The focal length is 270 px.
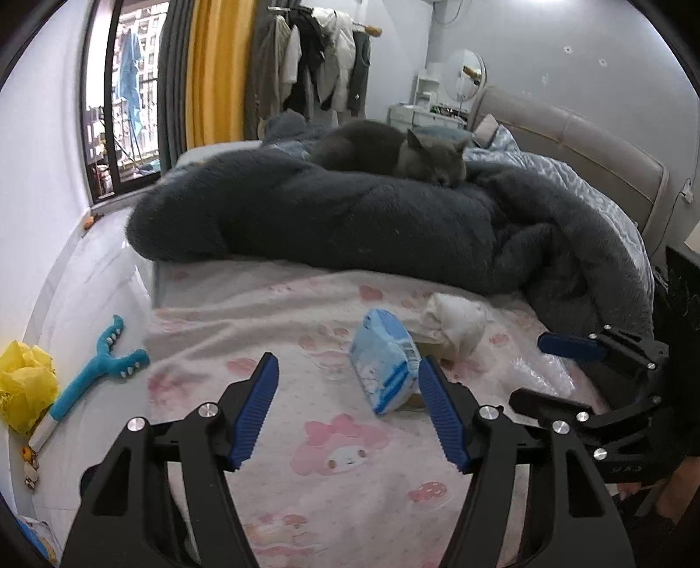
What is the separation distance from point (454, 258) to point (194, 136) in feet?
5.971

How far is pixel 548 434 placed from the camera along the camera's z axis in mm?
61

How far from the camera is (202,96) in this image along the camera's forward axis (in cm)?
119.4

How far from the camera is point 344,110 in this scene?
5.730ft

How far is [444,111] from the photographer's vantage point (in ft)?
5.962

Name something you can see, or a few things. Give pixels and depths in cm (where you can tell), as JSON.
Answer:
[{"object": "dark fluffy blanket", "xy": [350, 218], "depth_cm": 32.4}, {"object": "white crumpled wad", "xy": [460, 321], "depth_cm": 23.6}, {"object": "yellow bag", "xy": [24, 385]}, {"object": "blue toy", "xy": [96, 372]}, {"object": "grey cat", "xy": [394, 150], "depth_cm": 41.7}, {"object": "pink printed bedsheet", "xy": [333, 446], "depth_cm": 17.1}]

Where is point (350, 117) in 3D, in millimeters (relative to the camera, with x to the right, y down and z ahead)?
(18, -1314, 1755)

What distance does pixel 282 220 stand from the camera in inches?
12.60

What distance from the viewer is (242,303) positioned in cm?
26.8

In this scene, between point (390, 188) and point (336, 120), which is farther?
point (336, 120)

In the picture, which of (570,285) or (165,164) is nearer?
(570,285)

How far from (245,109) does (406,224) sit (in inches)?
70.18

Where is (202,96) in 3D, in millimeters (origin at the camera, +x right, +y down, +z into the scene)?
(-931, -1232, 1195)

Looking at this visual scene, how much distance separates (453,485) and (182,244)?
37.7cm

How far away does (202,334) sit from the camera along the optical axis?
22.8 cm

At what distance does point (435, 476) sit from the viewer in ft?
0.510

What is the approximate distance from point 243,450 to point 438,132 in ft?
5.279

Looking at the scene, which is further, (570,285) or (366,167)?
(366,167)
